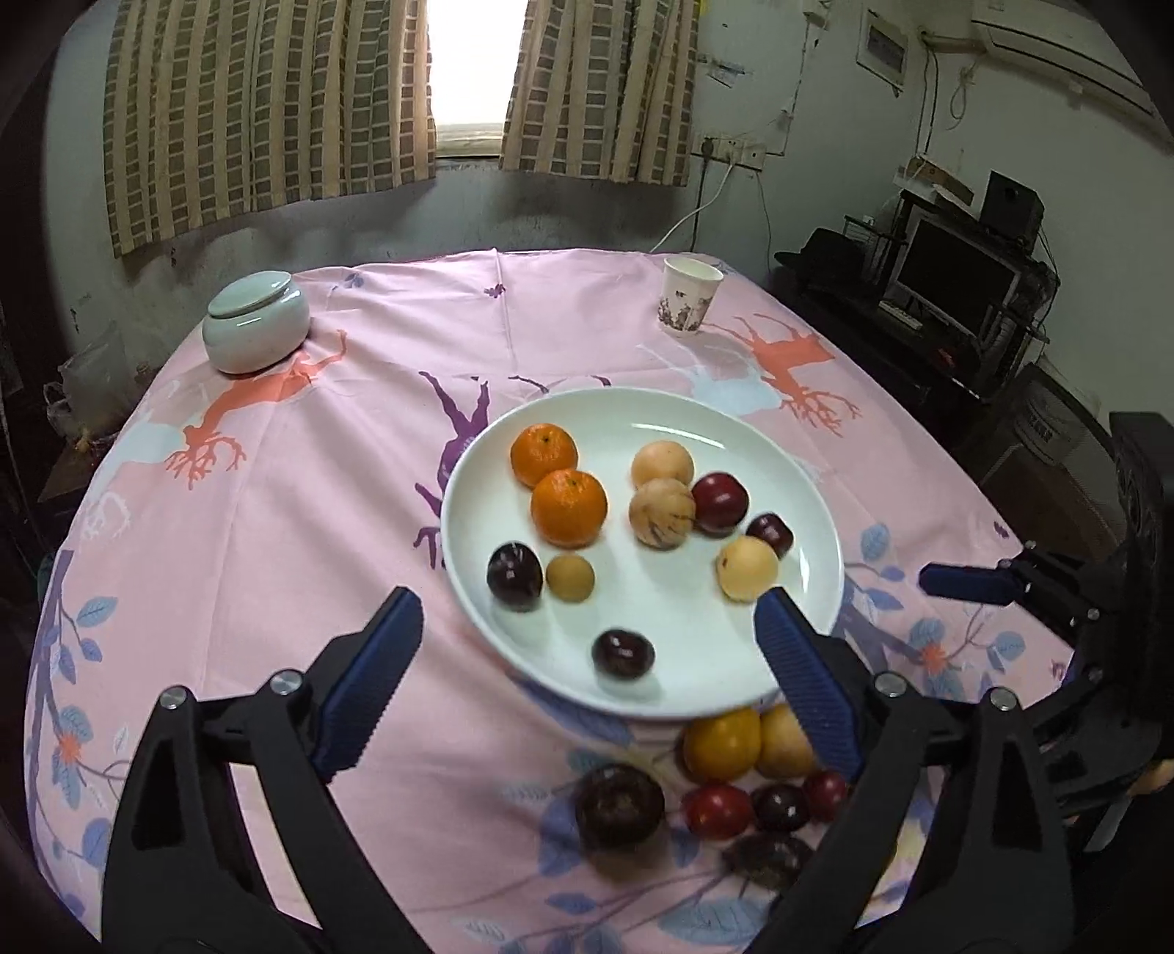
Question: To set a block down between the pale green lidded jar and the small tan fruit seen at [571, 578] in the image, which side of the small tan fruit seen at [571, 578] should it go on, right or left?
Answer: Left

Question: To put a marker next to the pale green lidded jar on the side farthest from the paper cup, should it go on the right or left of the pale green lidded jar in the photo?
Answer: Left

Question: Looking from the bottom of the picture upward, is the paper cup seen earlier than the red plum?
Answer: No

